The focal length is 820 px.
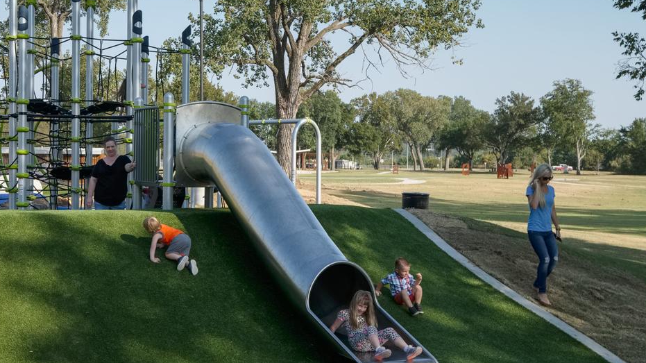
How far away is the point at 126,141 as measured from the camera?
14.8 metres

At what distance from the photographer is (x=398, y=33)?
3233cm

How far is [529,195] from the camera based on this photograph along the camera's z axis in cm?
1253

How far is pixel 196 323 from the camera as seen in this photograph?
31.1 ft

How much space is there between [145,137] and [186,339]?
17.4ft

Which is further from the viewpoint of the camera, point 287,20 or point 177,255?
point 287,20

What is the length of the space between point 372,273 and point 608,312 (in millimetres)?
3875

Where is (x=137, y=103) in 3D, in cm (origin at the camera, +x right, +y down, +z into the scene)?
(-319, -136, 1381)

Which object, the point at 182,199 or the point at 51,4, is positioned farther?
the point at 51,4

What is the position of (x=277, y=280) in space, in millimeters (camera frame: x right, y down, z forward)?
(-569, 1229, 10256)

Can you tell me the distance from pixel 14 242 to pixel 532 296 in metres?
7.64

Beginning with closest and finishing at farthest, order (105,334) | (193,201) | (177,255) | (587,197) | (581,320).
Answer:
(105,334), (177,255), (581,320), (193,201), (587,197)

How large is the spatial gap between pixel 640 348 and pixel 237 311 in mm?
5604

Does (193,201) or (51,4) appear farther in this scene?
(51,4)

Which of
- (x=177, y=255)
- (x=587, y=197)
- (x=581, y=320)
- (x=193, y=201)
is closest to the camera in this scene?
(x=177, y=255)

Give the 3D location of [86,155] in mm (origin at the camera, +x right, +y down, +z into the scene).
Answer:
(-4606, -503, 15517)

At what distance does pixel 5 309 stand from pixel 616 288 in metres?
10.2

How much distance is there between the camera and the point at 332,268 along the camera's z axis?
10.5 meters

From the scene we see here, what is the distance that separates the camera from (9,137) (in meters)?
13.0

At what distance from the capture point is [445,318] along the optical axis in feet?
37.3

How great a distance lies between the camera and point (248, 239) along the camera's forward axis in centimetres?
1127

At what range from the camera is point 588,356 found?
36.6 feet

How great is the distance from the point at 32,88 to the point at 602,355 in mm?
9706
